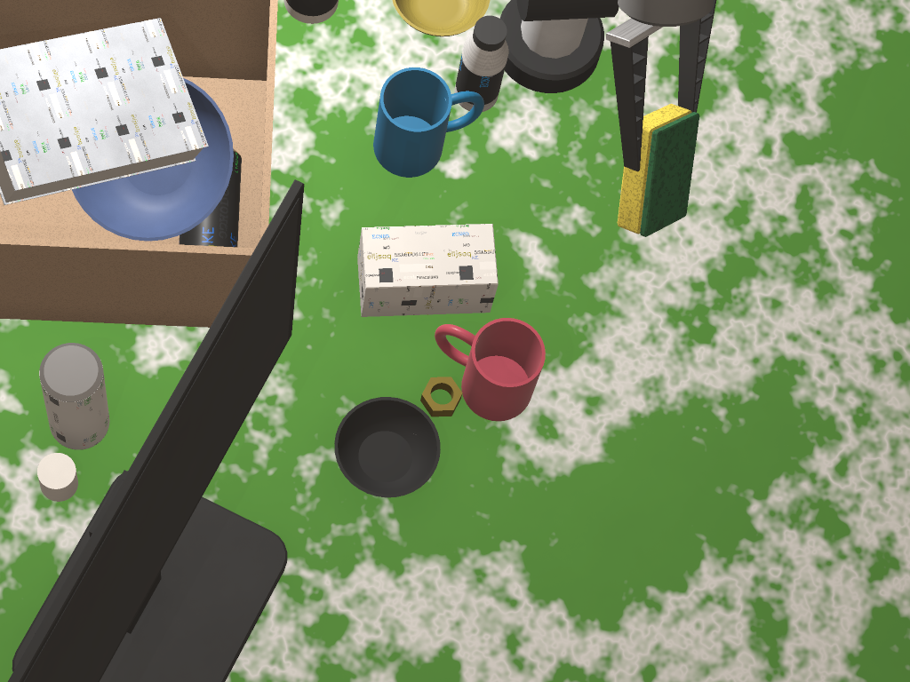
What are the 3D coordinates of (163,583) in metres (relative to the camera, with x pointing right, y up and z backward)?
(-0.252, -0.211, -2.003)

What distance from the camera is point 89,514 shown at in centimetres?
202.9

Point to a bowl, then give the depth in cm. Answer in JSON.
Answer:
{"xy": [387, 447], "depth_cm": 207.4}

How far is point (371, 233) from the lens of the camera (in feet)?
6.81

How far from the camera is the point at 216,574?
201.0 cm

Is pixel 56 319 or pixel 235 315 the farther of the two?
pixel 56 319

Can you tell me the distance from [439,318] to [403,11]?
0.31 metres

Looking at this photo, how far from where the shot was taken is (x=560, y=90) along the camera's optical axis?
2.22 meters

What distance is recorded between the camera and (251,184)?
2.16m

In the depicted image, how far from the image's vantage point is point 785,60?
2.26m

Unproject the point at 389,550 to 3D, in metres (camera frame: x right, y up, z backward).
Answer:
(-0.058, -0.185, -2.044)

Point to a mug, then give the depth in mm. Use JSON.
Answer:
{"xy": [497, 366], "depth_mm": 2112}

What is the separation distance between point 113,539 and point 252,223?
1.841ft

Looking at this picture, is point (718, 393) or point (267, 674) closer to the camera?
point (267, 674)

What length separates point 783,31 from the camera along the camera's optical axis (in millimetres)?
2274

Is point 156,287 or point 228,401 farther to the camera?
point 156,287

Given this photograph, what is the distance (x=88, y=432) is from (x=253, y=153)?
32.8 cm

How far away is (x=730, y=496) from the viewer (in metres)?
2.09

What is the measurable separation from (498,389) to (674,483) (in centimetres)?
19.6
